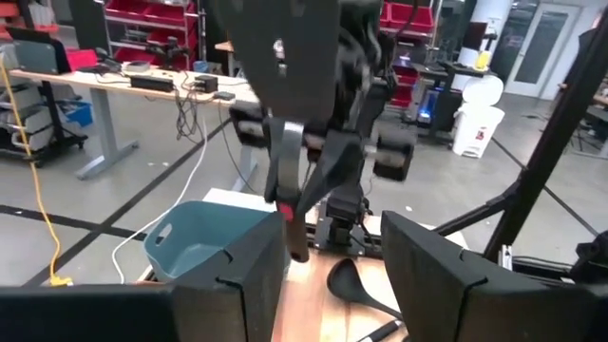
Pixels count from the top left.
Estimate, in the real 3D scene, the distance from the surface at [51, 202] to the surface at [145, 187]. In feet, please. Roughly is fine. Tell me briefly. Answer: ~2 feet
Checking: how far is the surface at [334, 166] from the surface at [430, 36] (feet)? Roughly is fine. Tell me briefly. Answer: My estimate is 14 feet.
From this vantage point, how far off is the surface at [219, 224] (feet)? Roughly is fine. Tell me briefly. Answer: Somewhere near 2 feet.
